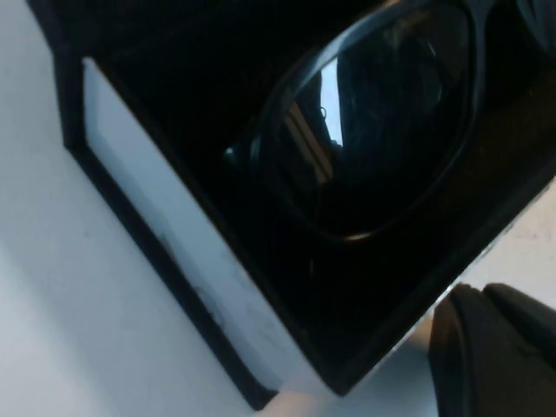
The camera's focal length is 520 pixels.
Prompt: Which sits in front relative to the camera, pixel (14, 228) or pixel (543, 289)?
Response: pixel (14, 228)

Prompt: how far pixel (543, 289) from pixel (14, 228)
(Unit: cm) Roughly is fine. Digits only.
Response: 13

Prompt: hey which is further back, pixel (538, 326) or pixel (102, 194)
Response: pixel (102, 194)

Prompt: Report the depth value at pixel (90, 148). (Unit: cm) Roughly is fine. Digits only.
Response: 11

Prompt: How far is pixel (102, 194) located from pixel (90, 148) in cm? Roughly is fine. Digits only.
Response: 1

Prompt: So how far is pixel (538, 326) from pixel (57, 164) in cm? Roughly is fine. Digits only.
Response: 10

